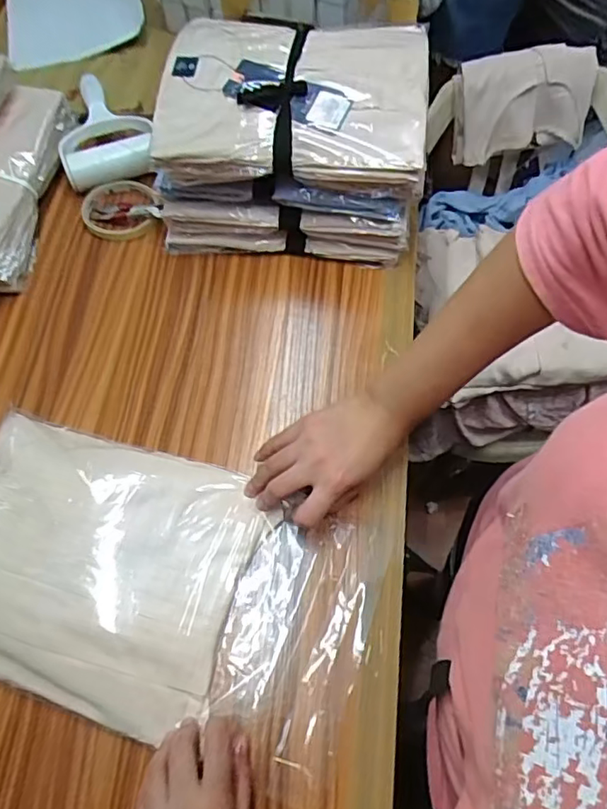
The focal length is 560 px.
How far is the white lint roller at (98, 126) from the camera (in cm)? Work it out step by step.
Edges: (87, 73), (87, 191)
Actual size ≈ 14.1 cm
Size in pixels = 191 - 73 = 118 px
Depth = focal length * actual size / size in pixels = 560 * 14.1 / 118 = 66.9 cm
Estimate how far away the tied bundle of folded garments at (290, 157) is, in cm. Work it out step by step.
Edges: (151, 142), (425, 142)
Actual size ≈ 28.9 cm
Size in pixels = 425 - 151 = 274 px
Depth = focal length * actual size / size in pixels = 560 * 28.9 / 274 = 59.1 cm
